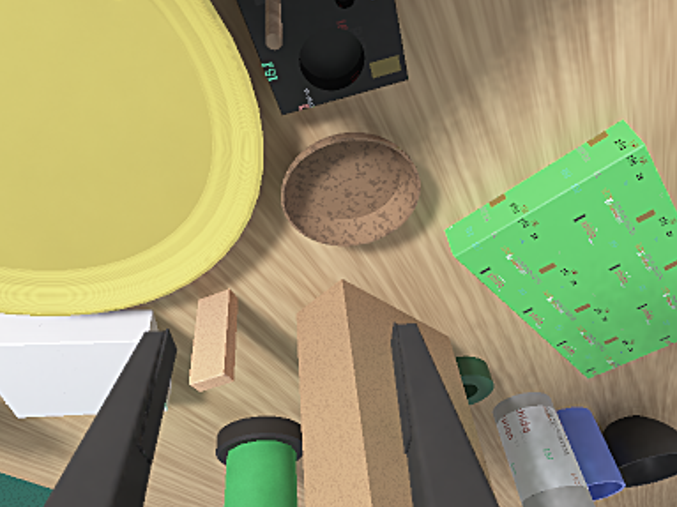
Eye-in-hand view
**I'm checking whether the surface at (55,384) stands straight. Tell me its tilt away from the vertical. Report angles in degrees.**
90

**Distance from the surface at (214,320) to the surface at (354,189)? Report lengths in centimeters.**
13.0

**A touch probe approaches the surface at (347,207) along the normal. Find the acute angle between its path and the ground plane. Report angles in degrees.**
90

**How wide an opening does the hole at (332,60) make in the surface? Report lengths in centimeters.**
2.9

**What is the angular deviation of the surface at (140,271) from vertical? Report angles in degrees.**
64

